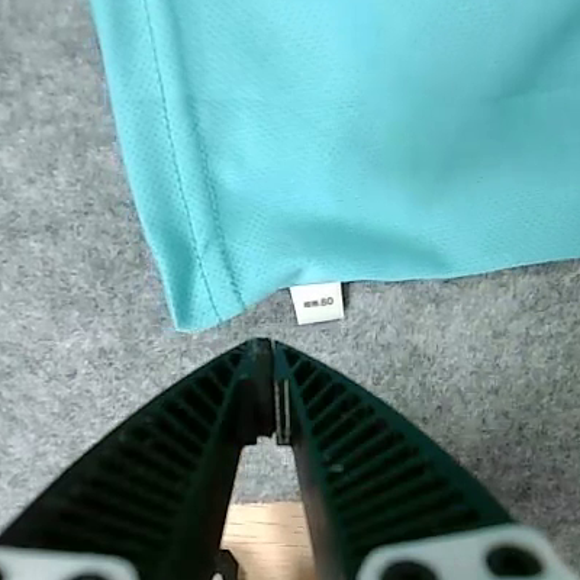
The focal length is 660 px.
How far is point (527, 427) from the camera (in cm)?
20.8
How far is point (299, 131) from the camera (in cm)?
17.2
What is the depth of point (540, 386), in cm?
20.3
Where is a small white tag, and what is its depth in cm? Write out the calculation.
Position in the image: (319, 302)
Endpoints: (295, 306), (342, 300)
Apparent span = sqrt((342 - 295)^2 + (306 - 300)^2) = 47 px
Actual span ≈ 1.4 cm
Distance from the camera = focal length * actual span / apparent span = 660 * 1.4 / 47 = 19.7 cm
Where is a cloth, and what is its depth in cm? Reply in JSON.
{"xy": [361, 94], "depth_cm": 16.9}
